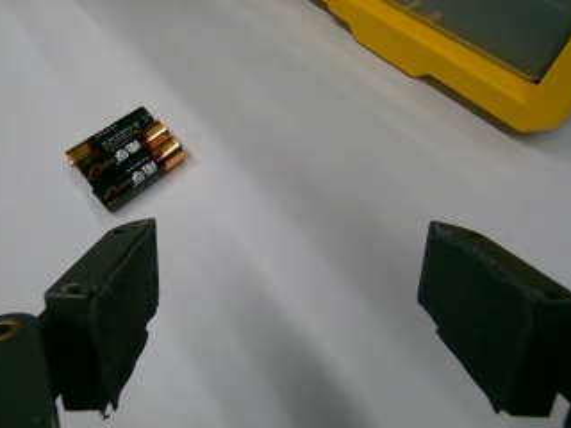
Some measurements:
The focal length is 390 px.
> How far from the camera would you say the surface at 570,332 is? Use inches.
Roughly 2.8 inches from the viewpoint.
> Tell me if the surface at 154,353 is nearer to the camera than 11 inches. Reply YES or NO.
YES
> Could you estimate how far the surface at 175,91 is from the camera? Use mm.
The depth is 232 millimeters.
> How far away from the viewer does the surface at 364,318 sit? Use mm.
The depth is 162 millimeters.
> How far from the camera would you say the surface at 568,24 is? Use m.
About 0.173 meters.
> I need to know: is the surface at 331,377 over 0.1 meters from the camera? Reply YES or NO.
YES
